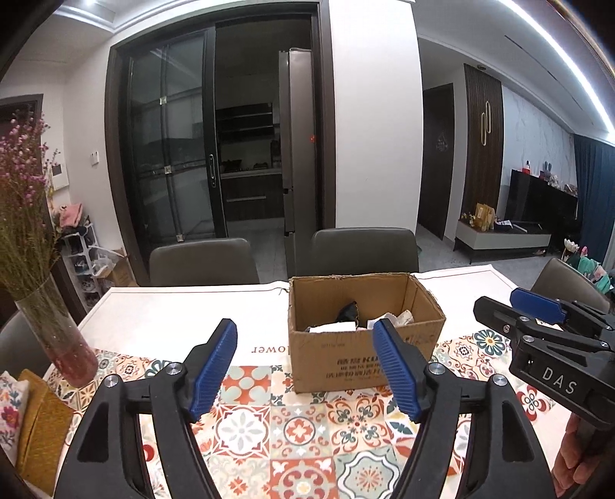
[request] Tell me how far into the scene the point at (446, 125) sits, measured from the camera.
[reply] About 2.2 m
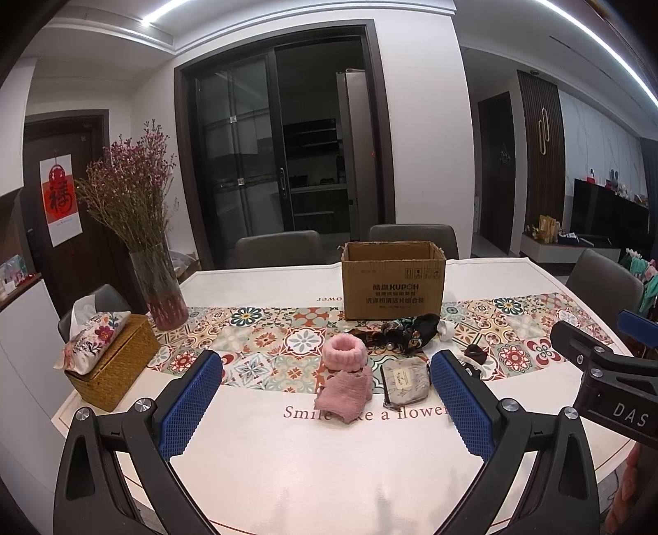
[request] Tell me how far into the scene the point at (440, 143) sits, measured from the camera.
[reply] About 1.4 m
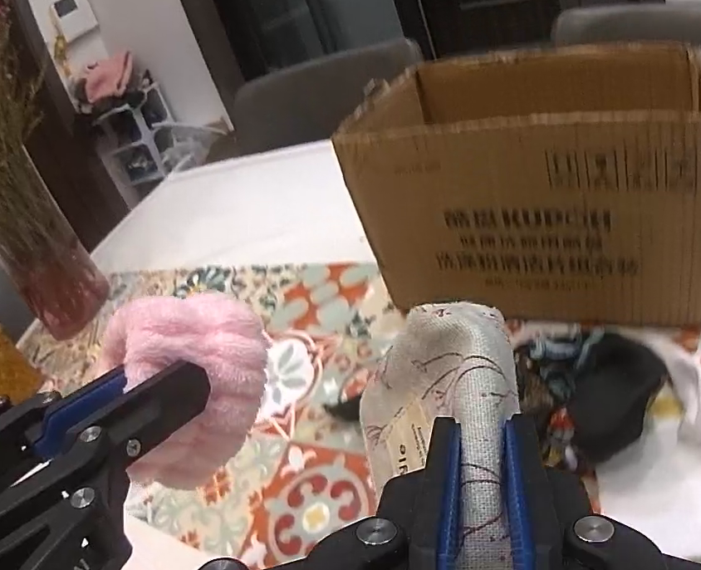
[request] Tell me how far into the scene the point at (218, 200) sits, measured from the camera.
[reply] About 0.8 m
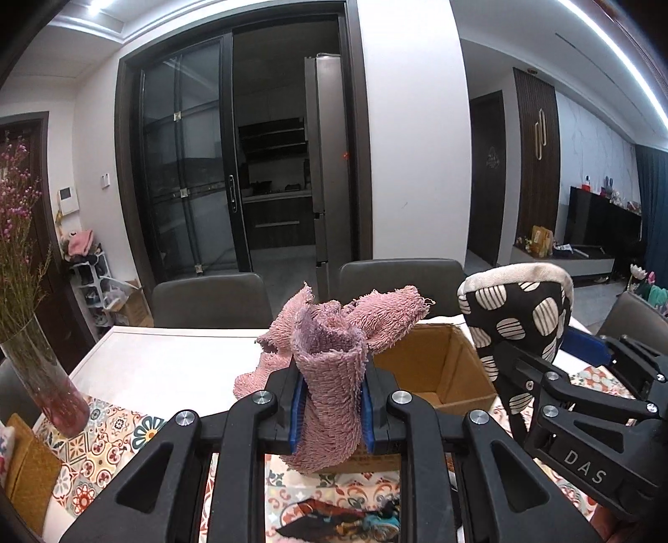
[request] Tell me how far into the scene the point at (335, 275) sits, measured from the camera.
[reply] About 1.7 m
